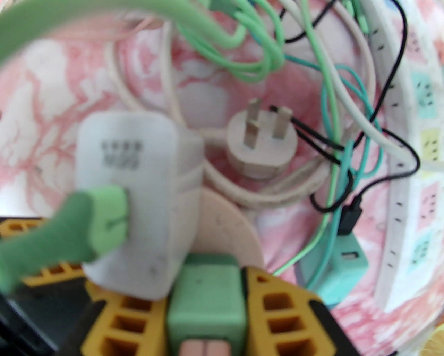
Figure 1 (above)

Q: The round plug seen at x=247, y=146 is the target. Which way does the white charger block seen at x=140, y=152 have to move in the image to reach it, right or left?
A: Right.
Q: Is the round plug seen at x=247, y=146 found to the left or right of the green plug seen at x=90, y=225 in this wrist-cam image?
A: Right.
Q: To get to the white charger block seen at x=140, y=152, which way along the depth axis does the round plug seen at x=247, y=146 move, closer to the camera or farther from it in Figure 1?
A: Closer.
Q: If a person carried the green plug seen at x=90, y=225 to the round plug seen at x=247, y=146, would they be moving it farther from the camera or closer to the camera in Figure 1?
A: Farther.
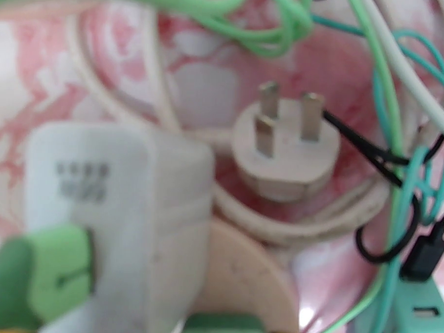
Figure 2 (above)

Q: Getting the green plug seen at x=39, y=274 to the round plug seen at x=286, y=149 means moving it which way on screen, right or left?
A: Right.
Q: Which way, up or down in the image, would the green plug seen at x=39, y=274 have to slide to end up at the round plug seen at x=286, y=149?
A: Up.
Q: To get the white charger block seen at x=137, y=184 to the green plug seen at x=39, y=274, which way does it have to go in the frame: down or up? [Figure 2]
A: Down.
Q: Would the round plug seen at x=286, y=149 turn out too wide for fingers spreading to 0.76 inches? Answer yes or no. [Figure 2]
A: Yes.
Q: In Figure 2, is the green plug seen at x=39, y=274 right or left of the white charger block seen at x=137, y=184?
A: Left.
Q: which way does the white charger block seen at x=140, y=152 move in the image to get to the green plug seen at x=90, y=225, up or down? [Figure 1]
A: Down.
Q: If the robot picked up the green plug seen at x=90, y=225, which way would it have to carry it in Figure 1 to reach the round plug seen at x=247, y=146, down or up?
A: Up.
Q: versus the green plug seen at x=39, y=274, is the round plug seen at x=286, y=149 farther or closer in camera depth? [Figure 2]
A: Farther.
